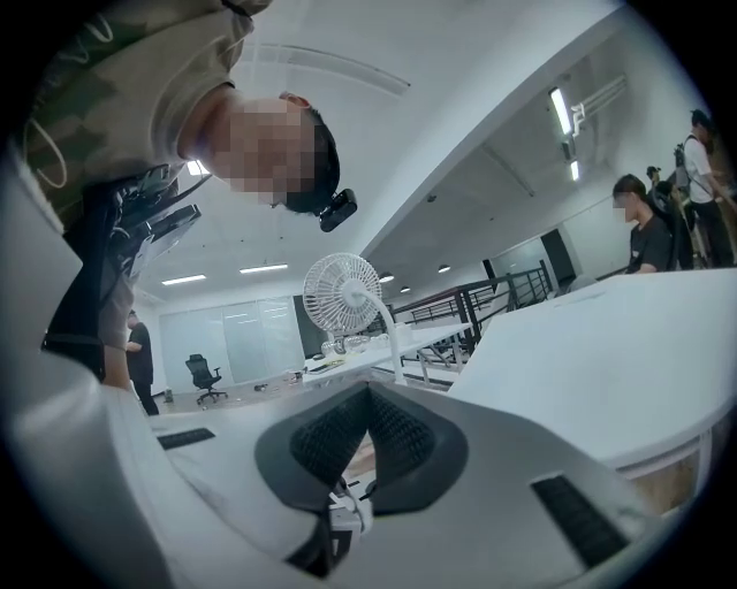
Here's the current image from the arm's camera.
the spot at column 258, row 260 camera range ... 4.82m.
the spot at column 346, row 185 or the spot at column 513, row 253 farther away ... The spot at column 513, row 253.
camera-to-spot at column 486, row 250 distance ... 5.93m.
